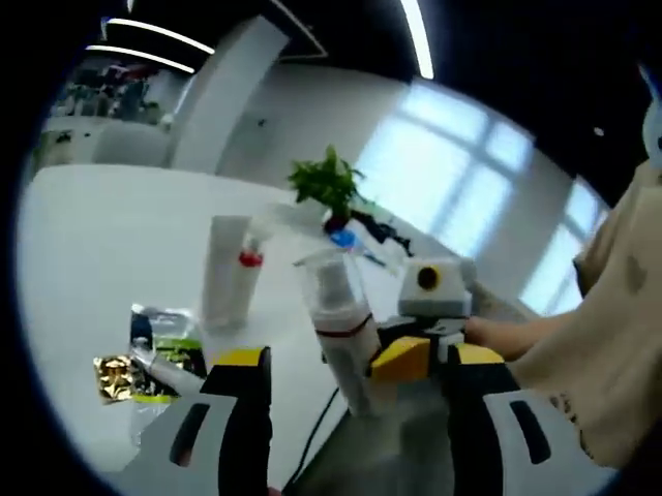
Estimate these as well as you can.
Input: How far off is pixel (x=333, y=134) from whoever took this picture?
Output: 2.34 m or so.
Input: Length of the straight line joining pixel (x=390, y=312) and pixel (x=448, y=248)?
Output: About 1.73 m apart.
Input: Camera-to-pixel (x=256, y=343) range?
Output: It's 0.31 m away.
